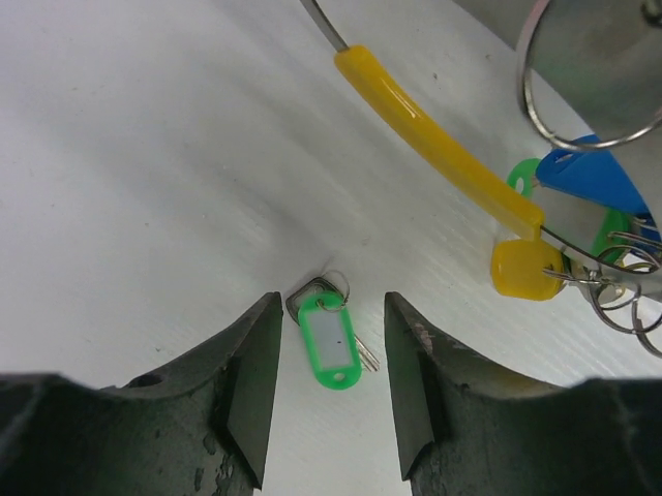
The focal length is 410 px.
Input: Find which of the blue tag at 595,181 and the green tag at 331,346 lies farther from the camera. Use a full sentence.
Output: Of the blue tag at 595,181 and the green tag at 331,346, the camera is farther from the green tag.
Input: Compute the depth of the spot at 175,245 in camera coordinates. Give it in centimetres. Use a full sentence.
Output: Measured from the camera, the spot at 175,245 is 17.0 centimetres away.
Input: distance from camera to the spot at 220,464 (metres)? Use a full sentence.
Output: The estimated depth of the spot at 220,464 from the camera is 0.070 metres.
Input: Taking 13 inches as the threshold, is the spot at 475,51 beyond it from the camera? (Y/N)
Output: N.
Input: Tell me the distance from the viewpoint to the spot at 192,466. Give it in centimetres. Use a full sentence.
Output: The spot at 192,466 is at a depth of 6.0 centimetres.
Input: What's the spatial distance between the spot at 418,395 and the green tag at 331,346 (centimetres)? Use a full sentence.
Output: From the spot at 418,395 to the green tag at 331,346 it is 9.8 centimetres.
